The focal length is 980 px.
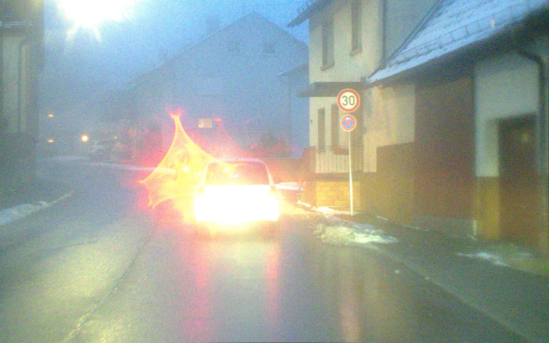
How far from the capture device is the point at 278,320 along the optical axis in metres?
9.04

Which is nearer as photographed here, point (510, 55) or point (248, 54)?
point (510, 55)

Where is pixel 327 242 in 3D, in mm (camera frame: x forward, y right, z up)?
(16492, 918, -1250)

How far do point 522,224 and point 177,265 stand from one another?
6571 mm

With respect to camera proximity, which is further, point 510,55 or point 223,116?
point 223,116

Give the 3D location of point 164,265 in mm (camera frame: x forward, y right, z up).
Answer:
(13518, -1493, -1342)

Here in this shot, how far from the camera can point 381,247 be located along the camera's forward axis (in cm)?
1599

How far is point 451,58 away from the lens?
18725 millimetres

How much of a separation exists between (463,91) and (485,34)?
1.33 m

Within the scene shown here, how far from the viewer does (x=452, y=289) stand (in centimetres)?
1129

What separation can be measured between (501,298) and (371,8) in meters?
16.3

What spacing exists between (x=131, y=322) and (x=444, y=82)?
12324 millimetres

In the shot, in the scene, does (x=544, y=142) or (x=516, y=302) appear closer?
(x=516, y=302)

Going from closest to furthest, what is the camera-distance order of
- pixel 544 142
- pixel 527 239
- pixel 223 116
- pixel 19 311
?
pixel 19 311 → pixel 544 142 → pixel 527 239 → pixel 223 116

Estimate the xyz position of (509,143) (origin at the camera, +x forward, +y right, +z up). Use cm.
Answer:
(1738, 420, 43)

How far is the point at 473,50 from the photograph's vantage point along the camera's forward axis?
56.5ft

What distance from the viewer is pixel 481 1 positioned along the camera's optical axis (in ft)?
71.3

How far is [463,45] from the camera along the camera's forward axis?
18977 millimetres

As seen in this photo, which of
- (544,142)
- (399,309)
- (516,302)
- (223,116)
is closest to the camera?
(516,302)

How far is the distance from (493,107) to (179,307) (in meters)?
9.36

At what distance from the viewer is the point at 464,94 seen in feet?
61.3

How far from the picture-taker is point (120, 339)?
322 inches

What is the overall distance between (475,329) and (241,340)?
82.1 inches
